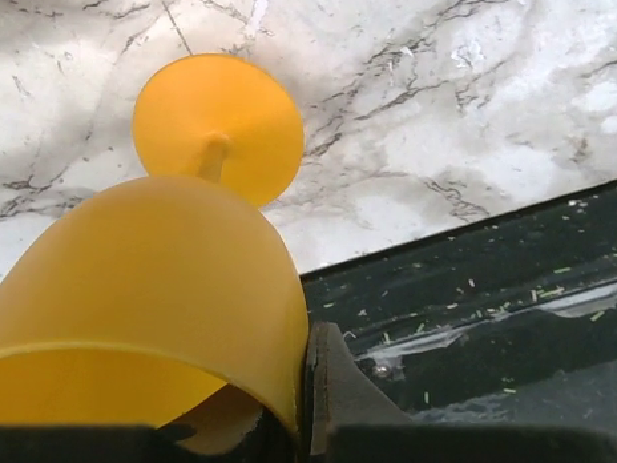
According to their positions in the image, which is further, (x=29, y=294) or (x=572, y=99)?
(x=572, y=99)

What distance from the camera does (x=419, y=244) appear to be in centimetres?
29.5

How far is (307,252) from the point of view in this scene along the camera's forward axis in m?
0.297

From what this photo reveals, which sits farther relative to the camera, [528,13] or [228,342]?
[528,13]

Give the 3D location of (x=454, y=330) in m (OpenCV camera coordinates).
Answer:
(0.091, 0.062, 0.317)

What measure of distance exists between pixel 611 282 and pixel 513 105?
130mm

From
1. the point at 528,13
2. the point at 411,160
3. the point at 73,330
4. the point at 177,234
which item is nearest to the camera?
the point at 73,330

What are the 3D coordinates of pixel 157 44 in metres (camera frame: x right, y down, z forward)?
(-0.069, -0.086, 0.250)

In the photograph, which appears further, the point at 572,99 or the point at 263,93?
the point at 572,99

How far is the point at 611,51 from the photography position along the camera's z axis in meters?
0.248

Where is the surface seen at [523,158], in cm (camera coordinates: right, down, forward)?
(11.3, -3.8, 27.1)

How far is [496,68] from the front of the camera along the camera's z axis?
252 mm

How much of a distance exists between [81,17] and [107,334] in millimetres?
210

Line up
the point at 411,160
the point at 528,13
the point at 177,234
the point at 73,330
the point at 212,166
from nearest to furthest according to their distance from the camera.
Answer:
the point at 73,330
the point at 177,234
the point at 212,166
the point at 528,13
the point at 411,160

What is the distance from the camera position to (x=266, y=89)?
0.724 feet

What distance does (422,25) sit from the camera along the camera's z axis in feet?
0.803

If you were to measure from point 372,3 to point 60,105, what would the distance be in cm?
15.7

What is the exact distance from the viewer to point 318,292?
309 mm

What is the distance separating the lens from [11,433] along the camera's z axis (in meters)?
0.034

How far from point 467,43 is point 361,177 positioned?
0.082 m

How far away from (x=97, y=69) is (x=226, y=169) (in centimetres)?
8.1

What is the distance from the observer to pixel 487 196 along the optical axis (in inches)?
11.06

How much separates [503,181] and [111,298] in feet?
0.773
